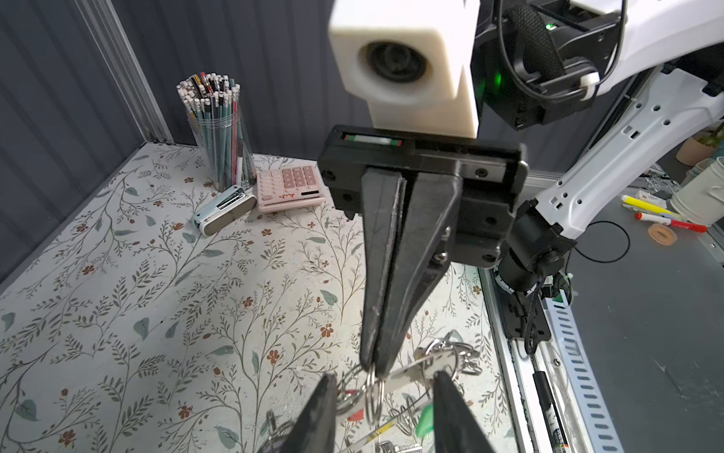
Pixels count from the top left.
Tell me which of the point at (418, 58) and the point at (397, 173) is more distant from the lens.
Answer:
The point at (397, 173).
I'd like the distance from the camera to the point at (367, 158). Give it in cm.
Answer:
About 14.1 cm.
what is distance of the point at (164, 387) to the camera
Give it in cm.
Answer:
About 38.3 cm.
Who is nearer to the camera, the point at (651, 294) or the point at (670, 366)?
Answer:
The point at (670, 366).
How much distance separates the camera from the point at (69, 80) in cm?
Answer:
About 54.1 cm.
